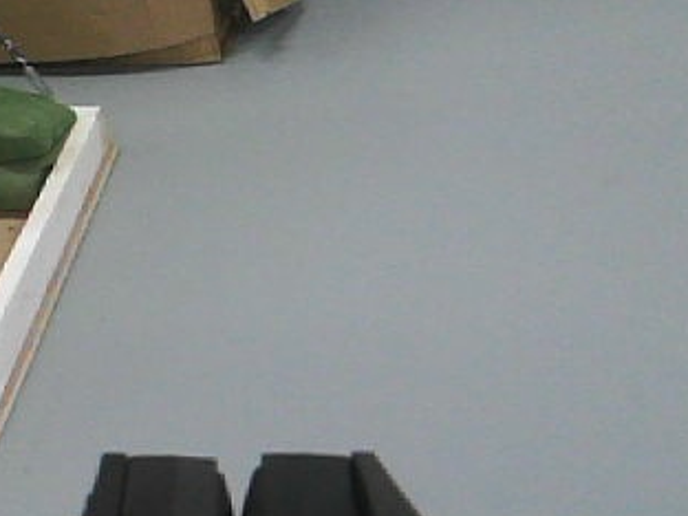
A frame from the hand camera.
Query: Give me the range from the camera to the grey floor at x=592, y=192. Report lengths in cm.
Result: 168.9 centimetres
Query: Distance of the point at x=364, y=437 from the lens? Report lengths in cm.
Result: 127.4 centimetres
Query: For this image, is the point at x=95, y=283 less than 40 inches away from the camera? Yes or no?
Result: No
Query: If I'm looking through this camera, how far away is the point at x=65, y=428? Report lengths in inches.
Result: 53.2 inches
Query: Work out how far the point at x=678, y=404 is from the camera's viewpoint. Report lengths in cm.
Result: 133.8 centimetres
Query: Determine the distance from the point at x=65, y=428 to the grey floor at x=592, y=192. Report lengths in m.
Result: 0.856 metres
